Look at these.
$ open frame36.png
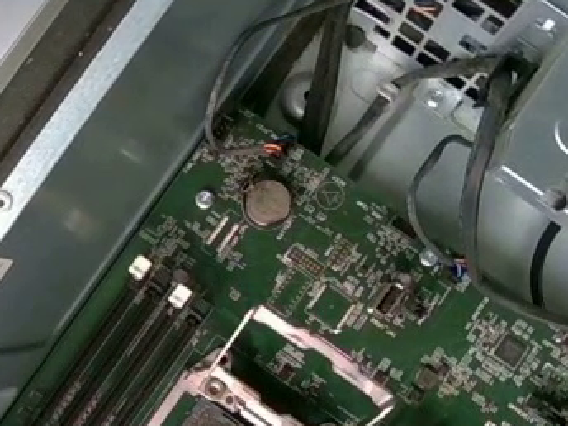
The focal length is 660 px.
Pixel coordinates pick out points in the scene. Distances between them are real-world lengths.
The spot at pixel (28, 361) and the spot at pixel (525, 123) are 20.7cm apart.
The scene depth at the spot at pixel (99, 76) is 14.2cm.
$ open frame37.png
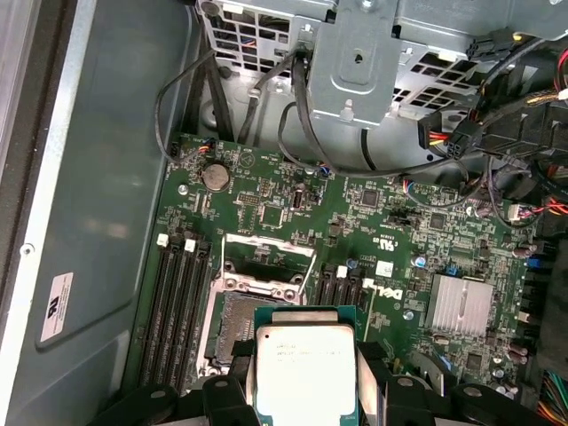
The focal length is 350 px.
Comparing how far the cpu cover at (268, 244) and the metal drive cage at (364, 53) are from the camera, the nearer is the metal drive cage.
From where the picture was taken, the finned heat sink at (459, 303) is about 27.3cm away.
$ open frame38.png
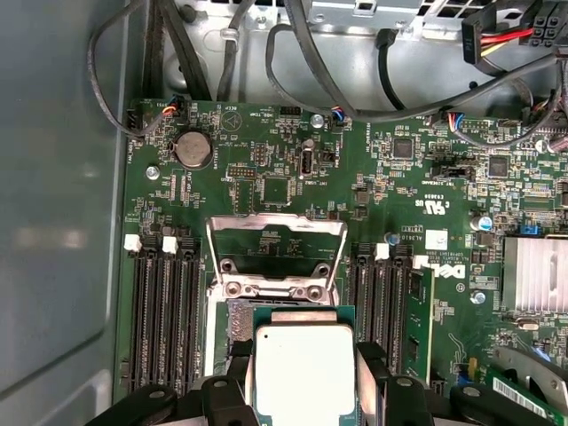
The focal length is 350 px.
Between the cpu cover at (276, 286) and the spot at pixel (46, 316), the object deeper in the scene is the cpu cover at (276, 286).
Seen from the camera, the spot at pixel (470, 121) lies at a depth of 21.0cm.
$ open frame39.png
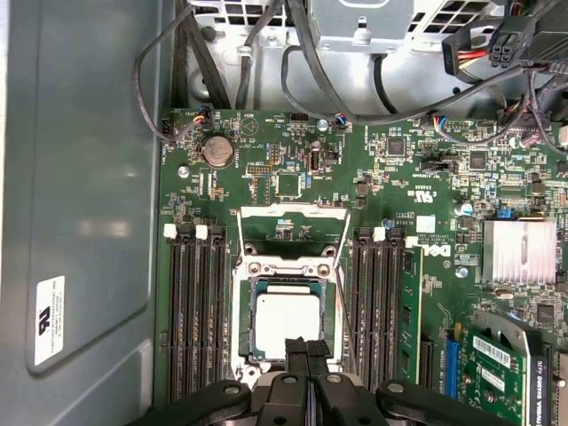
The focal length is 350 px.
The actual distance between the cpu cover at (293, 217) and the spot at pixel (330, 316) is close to 7.4cm.
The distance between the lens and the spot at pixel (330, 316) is 24.3cm.
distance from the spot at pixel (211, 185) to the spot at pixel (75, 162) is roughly 10.4cm
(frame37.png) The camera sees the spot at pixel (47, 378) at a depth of 16.7cm.
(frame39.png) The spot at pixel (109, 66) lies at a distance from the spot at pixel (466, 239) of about 24.5cm.
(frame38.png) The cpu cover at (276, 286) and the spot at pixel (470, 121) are 15.2cm apart.
